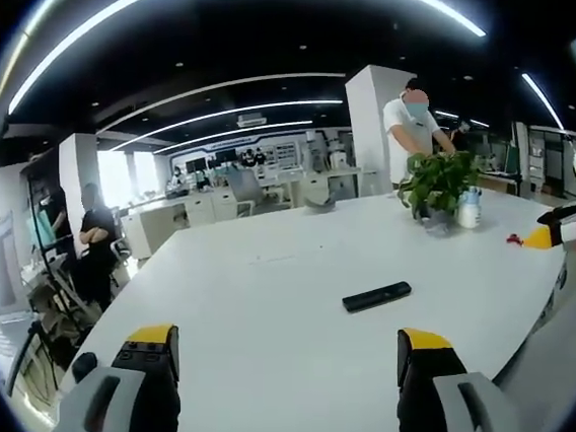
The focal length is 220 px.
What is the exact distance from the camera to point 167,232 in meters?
3.119

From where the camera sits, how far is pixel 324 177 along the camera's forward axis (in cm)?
292.3

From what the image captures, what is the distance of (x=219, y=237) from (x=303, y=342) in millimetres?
703

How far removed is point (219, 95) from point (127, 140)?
8.917ft

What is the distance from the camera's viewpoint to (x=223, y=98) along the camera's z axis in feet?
12.724

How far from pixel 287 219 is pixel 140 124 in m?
4.846

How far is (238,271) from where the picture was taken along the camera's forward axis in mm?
599

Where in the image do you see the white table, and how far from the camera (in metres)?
(258, 307), 0.426 metres

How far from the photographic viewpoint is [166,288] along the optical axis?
0.529m

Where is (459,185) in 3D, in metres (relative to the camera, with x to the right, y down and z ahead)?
(0.654, -0.125, 0.617)

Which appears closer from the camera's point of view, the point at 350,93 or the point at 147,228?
the point at 147,228

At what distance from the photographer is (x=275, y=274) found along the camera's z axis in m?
0.555

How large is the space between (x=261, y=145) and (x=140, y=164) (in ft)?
11.552

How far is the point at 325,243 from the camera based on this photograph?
0.706 metres

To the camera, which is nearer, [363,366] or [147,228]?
[363,366]

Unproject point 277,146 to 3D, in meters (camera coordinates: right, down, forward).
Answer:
(-0.294, -1.909, 5.676)

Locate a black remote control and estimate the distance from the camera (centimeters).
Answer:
(376, 297), 38.2 centimeters

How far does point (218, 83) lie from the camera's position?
297.8 cm

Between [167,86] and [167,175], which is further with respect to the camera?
[167,175]
